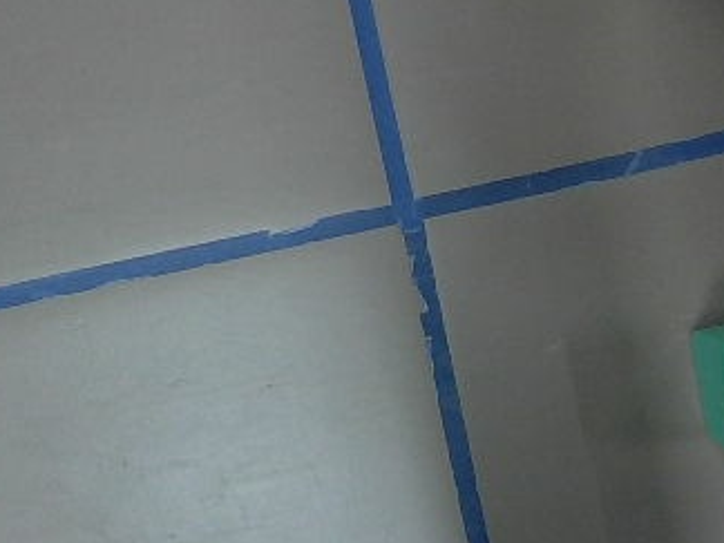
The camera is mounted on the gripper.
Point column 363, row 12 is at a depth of 18 in.
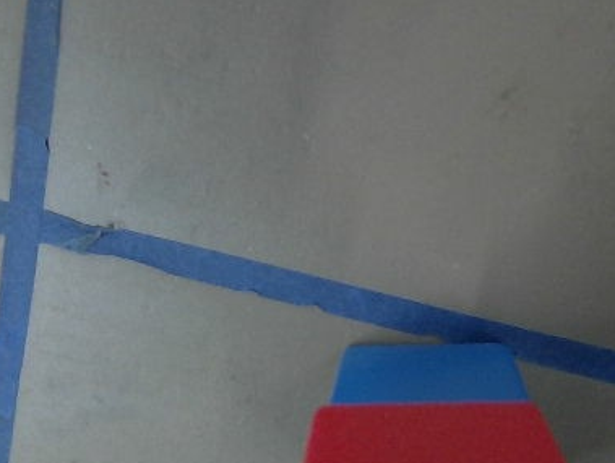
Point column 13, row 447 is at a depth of 9 in.
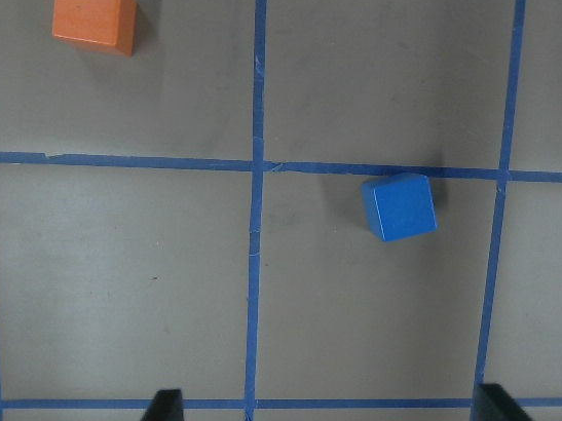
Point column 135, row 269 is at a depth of 18 in.
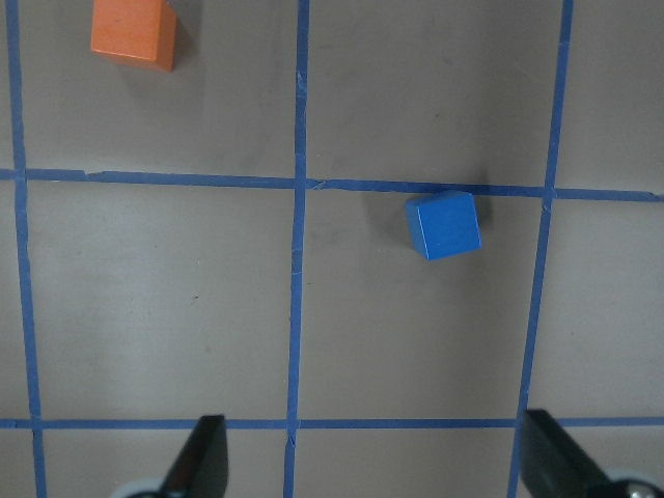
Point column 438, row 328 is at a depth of 19 in.
